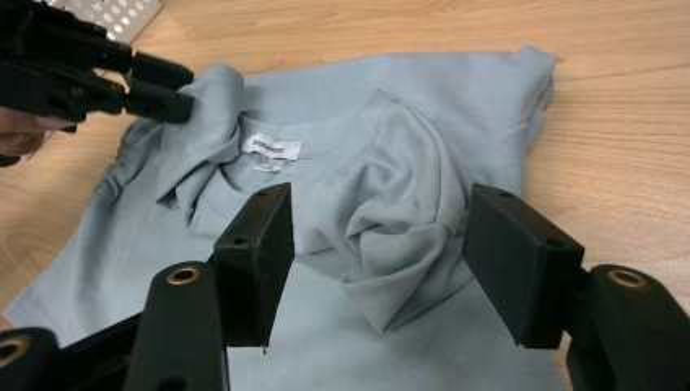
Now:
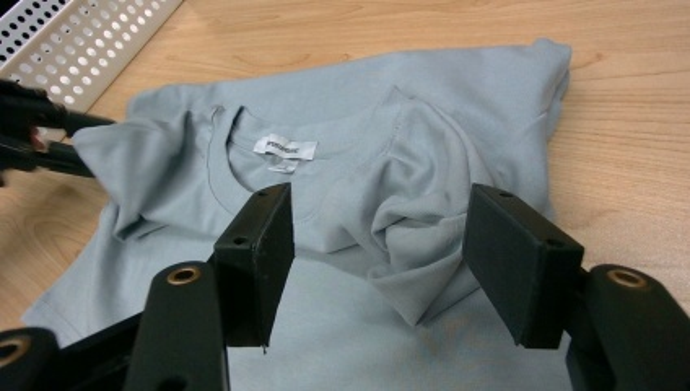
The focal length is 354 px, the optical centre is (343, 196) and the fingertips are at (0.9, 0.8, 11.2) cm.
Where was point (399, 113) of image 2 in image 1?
[381, 116]
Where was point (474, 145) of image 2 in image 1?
[449, 154]
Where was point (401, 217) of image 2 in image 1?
[374, 223]
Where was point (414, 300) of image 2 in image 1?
[381, 307]
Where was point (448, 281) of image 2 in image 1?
[414, 290]
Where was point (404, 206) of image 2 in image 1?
[377, 211]
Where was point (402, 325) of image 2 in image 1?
[371, 331]
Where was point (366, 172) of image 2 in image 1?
[345, 174]
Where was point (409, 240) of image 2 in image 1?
[380, 246]
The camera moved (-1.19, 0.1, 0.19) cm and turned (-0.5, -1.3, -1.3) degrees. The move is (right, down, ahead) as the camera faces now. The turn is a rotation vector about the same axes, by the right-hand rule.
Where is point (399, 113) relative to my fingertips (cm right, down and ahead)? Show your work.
In image 1: (381, 116)
Lens distortion: small
Without the rotation = (381, 116) rotated by (0.5, 1.3, 1.3) degrees = (391, 114)
Shift in x = 391 − 399 = -8 px, too small to triangulate
Depth ≈ 20.6 cm
Right of the camera = (x − centre x) × depth ÷ focal length = (399 − 343) × 20.6 ÷ 354 = 3.3 cm
Down from the camera = (y − centre y) × depth ÷ focal length = (113 − 196) × 20.6 ÷ 354 = -4.8 cm
Offset = (right, down, depth) − fingertips = (3.3, -4.8, 20.6) − (0.9, 0.8, 11.2) = (2.4, -5.6, 9.4) cm
If I closed now, would that point be between the fingertips? no
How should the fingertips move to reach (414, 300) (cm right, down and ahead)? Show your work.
In image 1: (381, 307)
Lens distortion: small
Without the rotation = (381, 307) rotated by (0.5, 1.3, 1.3) degrees = (387, 305)
Shift in x = 387 − 414 = -27 px
Pixels from centre = 387 − 343 = 44 px
Depth = (focal length × move right − pixels from centre × move ahead) ÷ shift = (354 × (-1.19) − 44 × 0.19) ÷ (-27) = (-421.26 − 8.36) ÷ (-27) = -429.62 ÷ (-27) = 15.9 cm
Right of the camera = (x − centre x) × depth ÷ focal length = (414 − 343) × 15.9 ÷ 354 = 3.2 cm
Down from the camera = (y − centre y) × depth ÷ focal length = (300 − 196) × 15.9 ÷ 354 = 4.7 cm
Offset = (right, down, depth) − fingertips = (3.2, 4.7, 15.9) − (0.9, 0.8, 11.2) = (2.3, 3.9, 4.7) cm
If I closed now, would that point be between the fingertips? no
